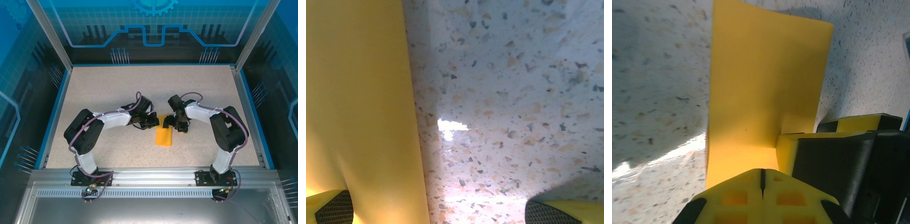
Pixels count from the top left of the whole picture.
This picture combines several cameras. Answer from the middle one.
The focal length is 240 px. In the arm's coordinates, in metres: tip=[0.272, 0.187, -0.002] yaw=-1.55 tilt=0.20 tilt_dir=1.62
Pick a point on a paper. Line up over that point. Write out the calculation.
Paper: pixel (324, 84)
Where the gripper would land: (447, 200)
Gap right in the image ≈ -0.040 m
Gap up in the image ≈ 0.046 m
Image right, in the arm's axes = (cos(yaw), sin(yaw)) = (cos(-1.55), sin(-1.55)) = (0.021, -1.000)
Image up, in the arm's axes = (-sin(yaw), cos(yaw)) = (1.000, 0.021)
Move = gap right × image right + gap up × image up = -0.040 × (0.021, -1.000) + 0.046 × (1.000, 0.021) = (0.045, 0.041) m
Target = tip + move = (0.272, 0.187) + (0.045, 0.041) = (0.317, 0.228) m
Distance to move = √(0.045² + 0.041²) = 0.061 m
Lined up already (within 0.02 m)? 0.061 ≥ 0.02, so no
